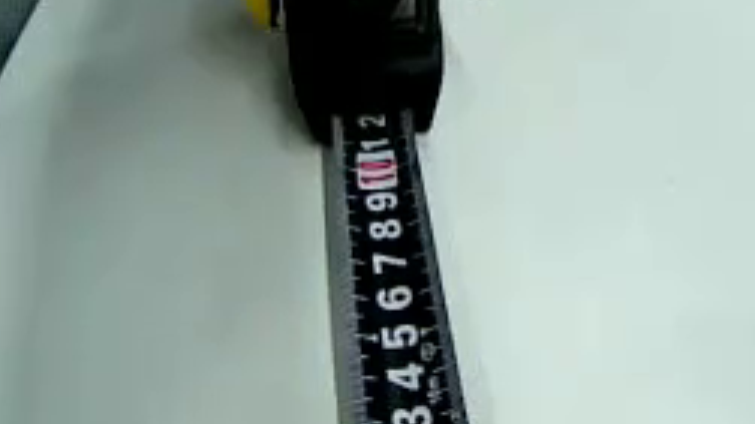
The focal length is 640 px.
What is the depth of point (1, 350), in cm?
15.1
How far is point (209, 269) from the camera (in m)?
0.167
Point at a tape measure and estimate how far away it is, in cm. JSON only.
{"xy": [401, 395], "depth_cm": 13.1}
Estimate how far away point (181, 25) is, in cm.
24.7
